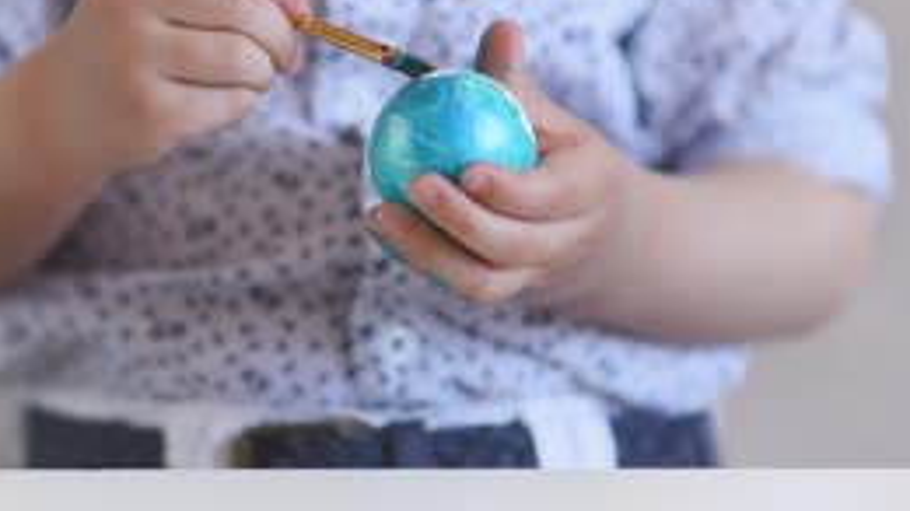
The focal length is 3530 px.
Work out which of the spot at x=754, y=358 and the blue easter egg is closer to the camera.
The blue easter egg.
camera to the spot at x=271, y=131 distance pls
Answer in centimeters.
113.4 cm or so.
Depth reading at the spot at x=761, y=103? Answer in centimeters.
It's roughly 114.8 cm from the lens.
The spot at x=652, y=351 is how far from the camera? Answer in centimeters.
114.9 cm.
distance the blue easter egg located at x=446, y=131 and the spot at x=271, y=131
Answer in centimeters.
I'd say 17.5 cm.
